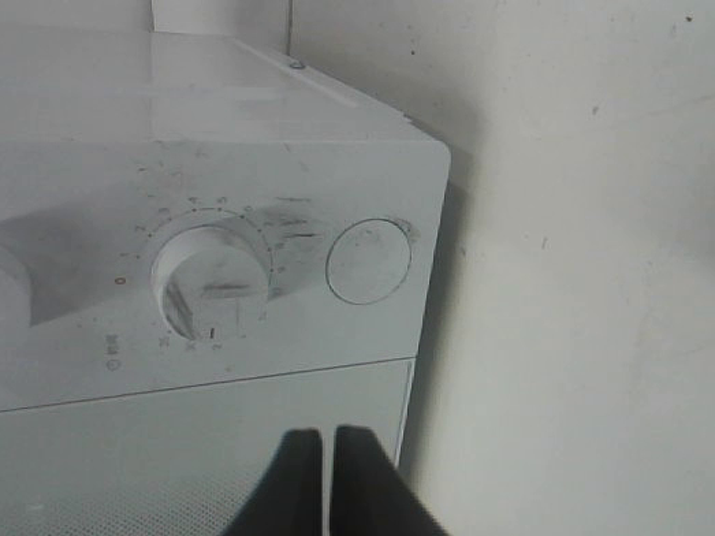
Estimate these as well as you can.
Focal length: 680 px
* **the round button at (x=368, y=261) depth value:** 0.26m
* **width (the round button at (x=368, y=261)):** 0.04m
